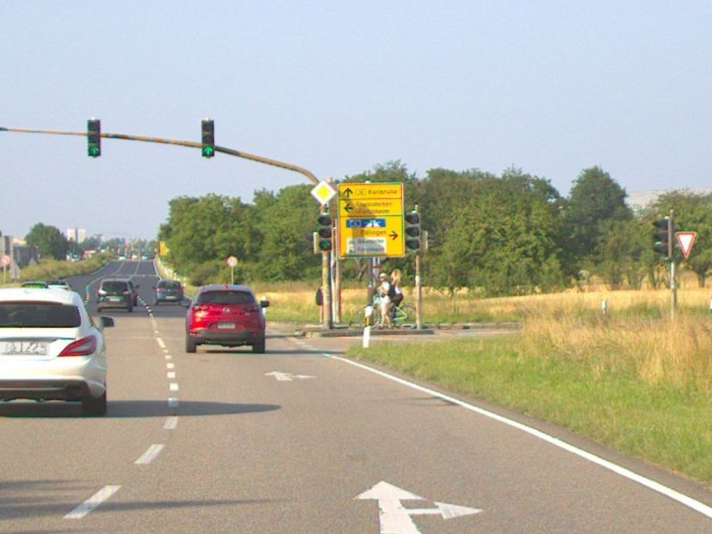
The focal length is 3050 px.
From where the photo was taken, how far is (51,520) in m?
19.2

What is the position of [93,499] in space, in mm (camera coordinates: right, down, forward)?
(-1809, 1596, 20967)

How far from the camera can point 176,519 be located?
63.4ft

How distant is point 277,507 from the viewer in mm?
20274

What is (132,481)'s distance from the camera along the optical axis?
2309 cm

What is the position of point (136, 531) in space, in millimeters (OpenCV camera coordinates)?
(-1330, 1597, 18473)

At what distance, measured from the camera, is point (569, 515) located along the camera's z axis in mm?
19802

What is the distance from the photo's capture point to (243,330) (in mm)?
66525

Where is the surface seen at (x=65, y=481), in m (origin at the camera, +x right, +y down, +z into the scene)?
(-2.19, 1.60, 22.95)

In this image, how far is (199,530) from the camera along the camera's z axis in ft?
60.7

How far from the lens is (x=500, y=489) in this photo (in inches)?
877

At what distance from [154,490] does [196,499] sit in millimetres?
950

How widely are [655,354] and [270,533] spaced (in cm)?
2638

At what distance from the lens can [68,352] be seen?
107ft
